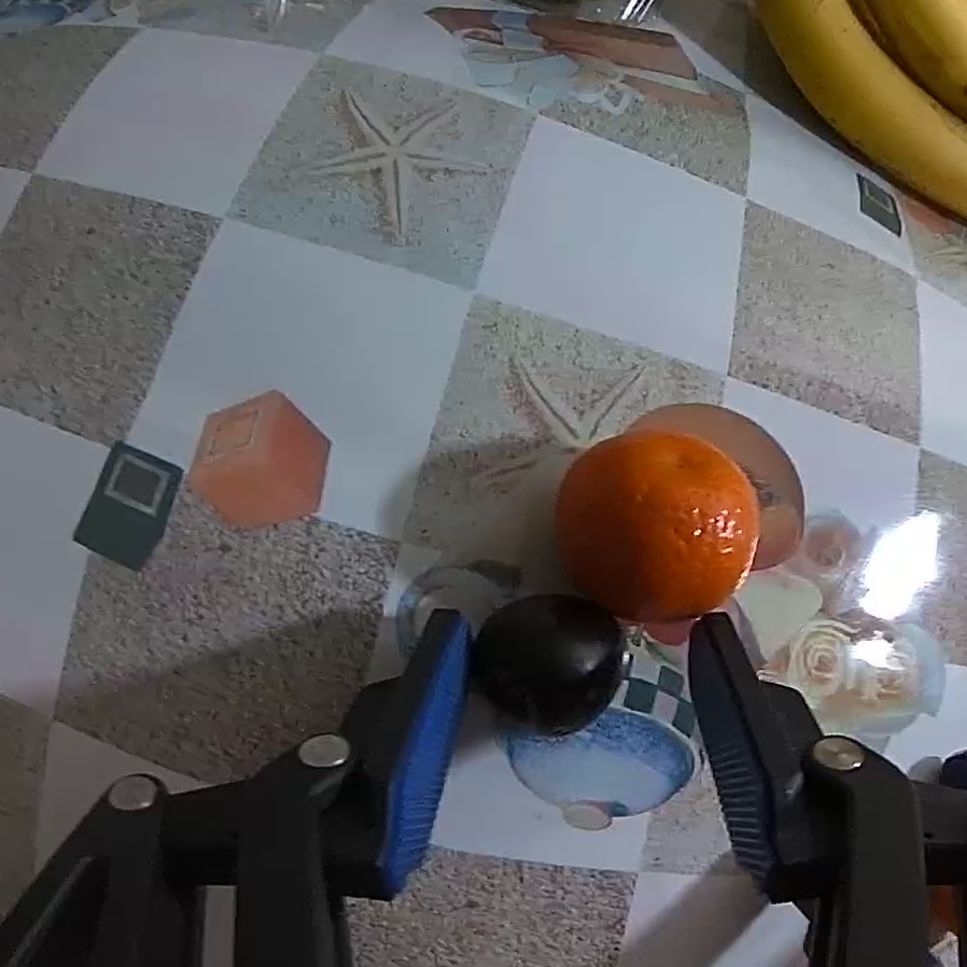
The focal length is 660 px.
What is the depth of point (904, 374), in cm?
18.5
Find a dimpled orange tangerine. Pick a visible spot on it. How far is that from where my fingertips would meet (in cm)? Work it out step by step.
Where the fingertips would meet: pixel (571, 624), depth ≈ 13.1 cm
Dimpled orange tangerine: pixel (655, 513), depth ≈ 11.6 cm
Ahead = object depth − fingertip depth = 11.6 − 13.1 = -1.5 cm
Right of the fingertips ≈ 1.5 cm
Down from the fingertips ≈ -2.4 cm
Distance = √(ahead² + right² + down²) = √((-1.5)² + 1.5² + (-2.4)²) = 3.2 cm
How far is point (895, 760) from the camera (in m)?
0.152
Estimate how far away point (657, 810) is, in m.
0.133
